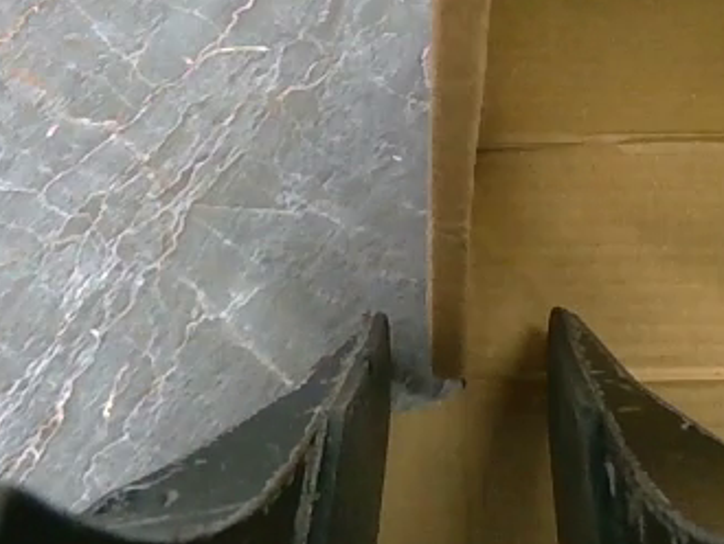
**in the picture how much farther away the point at (154, 468) is than the point at (347, 395)**
4.1 cm

**Depth estimate for the point at (367, 14), please.**
18.4 cm

**Let me check the distance from the point at (3, 189) to the point at (317, 448).**
10.7 cm

**Is the point at (317, 448) more remote from the camera than the point at (3, 189)? Write 1 for yes and 0 for no.**
0

**From the camera, how far is the point at (31, 312)?**
16.3 cm

**How far from the camera would you say the point at (284, 251) is?**
16.4 cm

